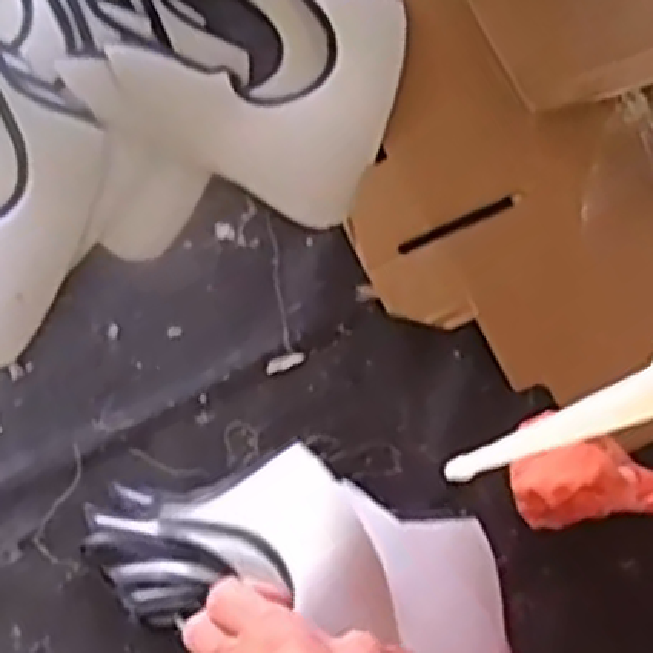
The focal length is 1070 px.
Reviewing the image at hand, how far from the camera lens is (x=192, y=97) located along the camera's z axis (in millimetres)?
714

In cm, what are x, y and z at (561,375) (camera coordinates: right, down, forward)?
(14.7, 3.1, 66.8)

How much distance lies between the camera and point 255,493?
57.3 cm

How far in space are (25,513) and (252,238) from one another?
0.222 meters

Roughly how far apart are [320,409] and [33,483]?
17.9 cm

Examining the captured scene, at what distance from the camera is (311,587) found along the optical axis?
530 millimetres

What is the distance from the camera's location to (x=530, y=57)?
718 millimetres

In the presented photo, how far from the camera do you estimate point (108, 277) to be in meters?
0.691

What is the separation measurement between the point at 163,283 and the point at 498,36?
11.09 inches

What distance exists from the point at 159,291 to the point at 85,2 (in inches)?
8.40

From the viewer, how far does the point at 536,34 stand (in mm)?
722

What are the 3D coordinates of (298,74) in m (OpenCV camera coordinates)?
(-0.019, -0.173, 0.727)

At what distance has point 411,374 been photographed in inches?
26.25

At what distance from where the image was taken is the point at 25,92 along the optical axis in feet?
2.315

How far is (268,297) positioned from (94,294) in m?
0.112

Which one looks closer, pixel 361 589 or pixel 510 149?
pixel 361 589

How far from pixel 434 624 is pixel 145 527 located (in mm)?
175

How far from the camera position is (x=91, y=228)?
69.6 centimetres

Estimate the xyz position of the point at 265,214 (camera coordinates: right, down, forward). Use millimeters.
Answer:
(-41, -74, 703)

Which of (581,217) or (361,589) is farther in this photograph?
(581,217)
